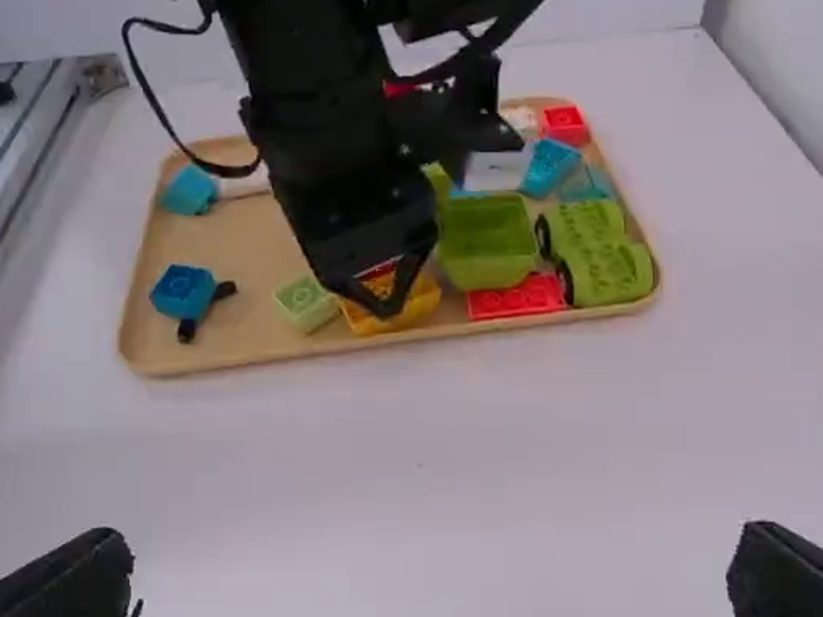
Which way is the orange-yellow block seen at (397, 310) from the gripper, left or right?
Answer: To bring the tool in line with the orange-yellow block seen at (397, 310), nudge it left.
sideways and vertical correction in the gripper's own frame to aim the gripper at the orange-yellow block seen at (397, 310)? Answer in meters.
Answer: To line the gripper up with the orange-yellow block seen at (397, 310) in its own frame, it should move 0.021 m to the left and 0.079 m down.
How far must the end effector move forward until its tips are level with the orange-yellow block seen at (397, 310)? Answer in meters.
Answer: Along where the gripper points, the separation between its tips and the orange-yellow block seen at (397, 310) is 0.268 m.
